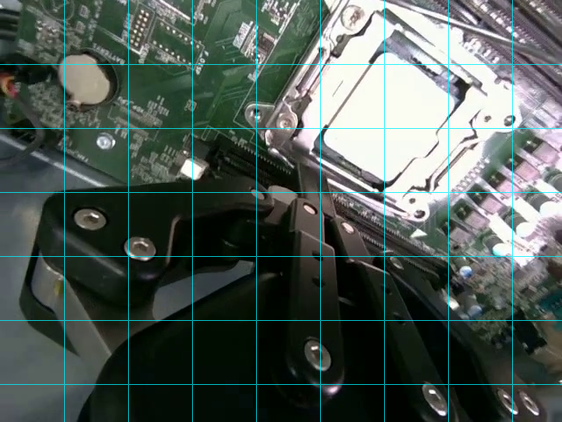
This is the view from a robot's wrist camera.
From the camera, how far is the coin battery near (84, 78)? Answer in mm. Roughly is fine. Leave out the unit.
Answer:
139
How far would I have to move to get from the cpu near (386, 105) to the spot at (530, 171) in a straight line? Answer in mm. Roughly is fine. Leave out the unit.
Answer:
76
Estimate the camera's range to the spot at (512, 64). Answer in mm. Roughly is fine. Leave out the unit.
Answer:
137
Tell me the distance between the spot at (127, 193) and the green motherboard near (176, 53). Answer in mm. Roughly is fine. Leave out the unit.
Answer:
78
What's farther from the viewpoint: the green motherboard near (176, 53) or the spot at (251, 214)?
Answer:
green motherboard near (176, 53)
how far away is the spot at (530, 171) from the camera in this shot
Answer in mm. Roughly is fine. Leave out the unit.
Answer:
155
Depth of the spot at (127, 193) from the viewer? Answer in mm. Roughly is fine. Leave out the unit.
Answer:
87
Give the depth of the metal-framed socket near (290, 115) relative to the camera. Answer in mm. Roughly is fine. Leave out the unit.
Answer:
144
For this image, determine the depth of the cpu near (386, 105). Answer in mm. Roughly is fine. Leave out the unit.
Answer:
140
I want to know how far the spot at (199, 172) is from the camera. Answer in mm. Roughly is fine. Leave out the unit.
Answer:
147
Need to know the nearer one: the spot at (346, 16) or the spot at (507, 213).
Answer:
spot at (346, 16)
